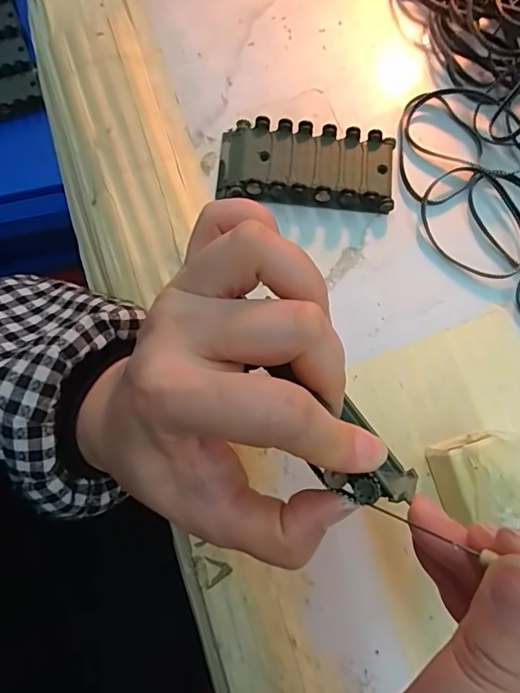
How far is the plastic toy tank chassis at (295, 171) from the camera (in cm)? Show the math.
Edges: (219, 155), (393, 171)
Actual span ≈ 9.8 cm
Span in the image = sqrt((393 - 219)^2 + (171 - 155)^2) = 175 px
Focal length ≈ 480 px
Depth = focal length * actual span / span in the image = 480 * 9.8 / 175 = 26.9 cm
